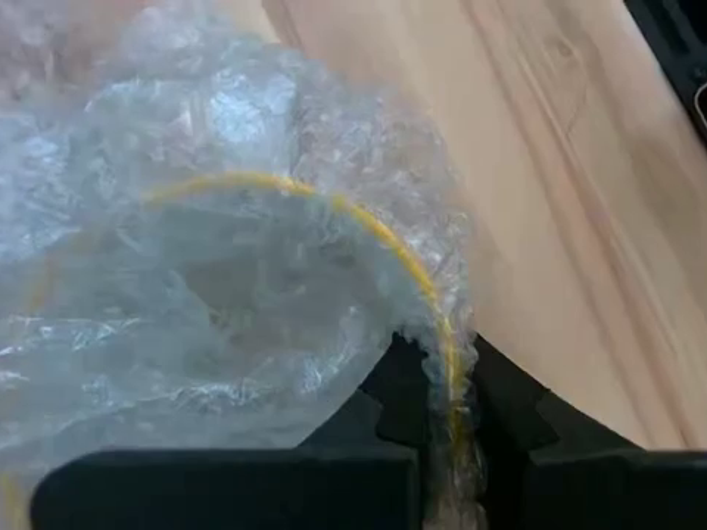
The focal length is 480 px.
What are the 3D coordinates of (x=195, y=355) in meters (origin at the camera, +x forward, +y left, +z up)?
(0.137, 0.044, -0.025)

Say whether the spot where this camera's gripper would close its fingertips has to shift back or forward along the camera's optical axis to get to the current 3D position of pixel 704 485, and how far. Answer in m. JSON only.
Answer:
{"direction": "back", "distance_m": 0.076}

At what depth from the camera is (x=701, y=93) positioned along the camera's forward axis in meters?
0.165

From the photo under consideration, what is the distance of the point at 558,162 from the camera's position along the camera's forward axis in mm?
184

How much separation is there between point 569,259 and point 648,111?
70 mm

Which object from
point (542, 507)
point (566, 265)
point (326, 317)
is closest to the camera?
point (542, 507)

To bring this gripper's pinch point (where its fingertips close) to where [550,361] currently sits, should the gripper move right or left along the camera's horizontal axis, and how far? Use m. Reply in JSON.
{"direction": "right", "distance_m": 0.054}

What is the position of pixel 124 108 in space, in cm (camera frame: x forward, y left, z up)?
(16.0, 7.3, 5.0)

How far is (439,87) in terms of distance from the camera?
0.194 m

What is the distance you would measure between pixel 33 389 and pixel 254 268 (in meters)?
0.071

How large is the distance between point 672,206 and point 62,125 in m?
0.221

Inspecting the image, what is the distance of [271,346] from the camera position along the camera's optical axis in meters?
0.132

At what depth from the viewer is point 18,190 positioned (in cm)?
15.7

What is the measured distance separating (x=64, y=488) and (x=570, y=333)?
0.175 metres

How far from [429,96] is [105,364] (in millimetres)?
150

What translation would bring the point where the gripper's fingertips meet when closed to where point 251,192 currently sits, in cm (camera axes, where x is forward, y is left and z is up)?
(2.5, 4.9, 4.0)

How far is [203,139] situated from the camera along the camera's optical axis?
0.153m

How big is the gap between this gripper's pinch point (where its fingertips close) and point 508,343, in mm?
81

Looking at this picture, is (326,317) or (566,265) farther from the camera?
(566,265)

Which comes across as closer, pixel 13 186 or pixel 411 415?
pixel 411 415

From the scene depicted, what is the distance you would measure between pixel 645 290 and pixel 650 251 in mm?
16

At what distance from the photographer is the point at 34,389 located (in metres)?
0.141

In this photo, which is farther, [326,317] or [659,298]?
[659,298]

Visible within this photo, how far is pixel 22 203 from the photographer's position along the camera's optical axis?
6.13 inches

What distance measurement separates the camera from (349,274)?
0.124m

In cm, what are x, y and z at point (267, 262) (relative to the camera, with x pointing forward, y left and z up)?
(13.4, 2.3, 0.1)

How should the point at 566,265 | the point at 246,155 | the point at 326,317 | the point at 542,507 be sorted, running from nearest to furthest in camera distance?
the point at 542,507, the point at 326,317, the point at 246,155, the point at 566,265
